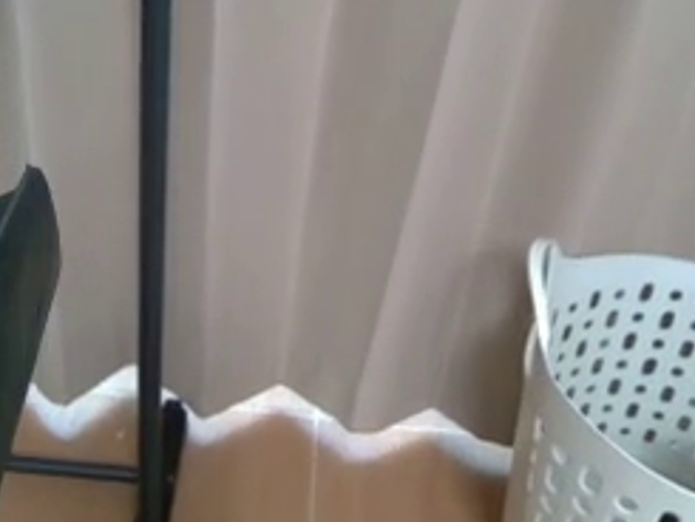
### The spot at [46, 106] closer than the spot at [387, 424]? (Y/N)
Y

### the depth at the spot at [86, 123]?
Approx. 92.4 cm

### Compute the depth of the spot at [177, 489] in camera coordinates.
Approx. 106.4 cm

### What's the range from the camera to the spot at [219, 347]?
Approx. 107.7 cm

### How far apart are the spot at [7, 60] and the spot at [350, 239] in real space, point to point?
Approx. 39.5 cm

